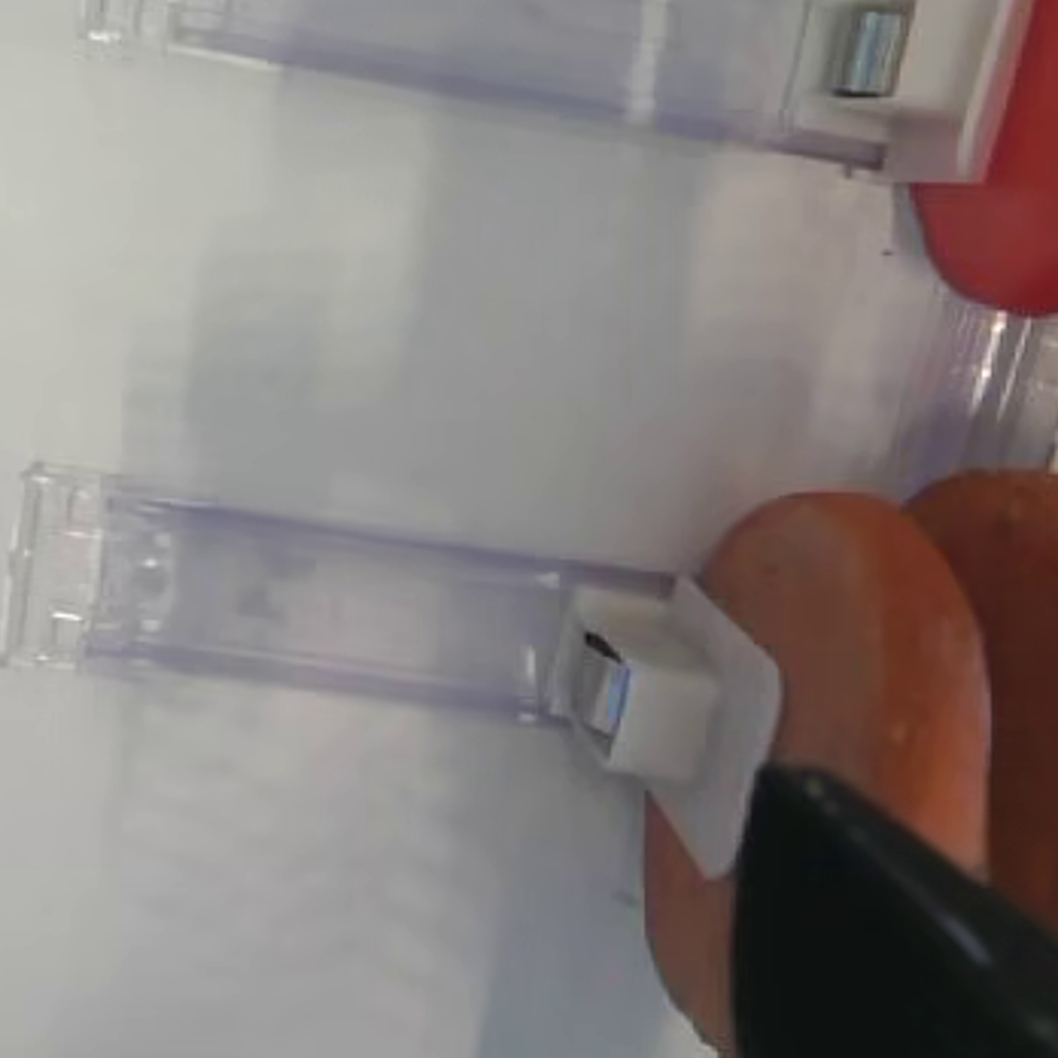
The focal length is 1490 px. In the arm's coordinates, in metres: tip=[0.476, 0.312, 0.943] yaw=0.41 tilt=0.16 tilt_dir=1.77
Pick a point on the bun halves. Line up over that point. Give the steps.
Bun halves: pixel (956, 734)
Where the gripper would land: (287, 440)
Error right in the picture ≈ 0.088 m
Error up in the picture ≈ -0.024 m
Picture right, in the arm's axes = (cos(yaw), sin(yaw)) = (cos(0.41), sin(0.41)) = (0.917, 0.399)
Picture up, in the arm's axes = (-sin(yaw), cos(yaw)) = (-0.399, 0.917)
Move = error right × picture right + error up × picture up = 0.088 × (0.917, 0.399) + (-0.024) × (-0.399, 0.917) = (0.090, 0.013) m
Goal = tip + move = (0.476, 0.312) + (0.090, 0.013) = (0.566, 0.325) m
Distance to move = √(0.090² + 0.013²) = 0.091 m
Already lined up (within 0.02 m)? 0.091 ≥ 0.02, so no
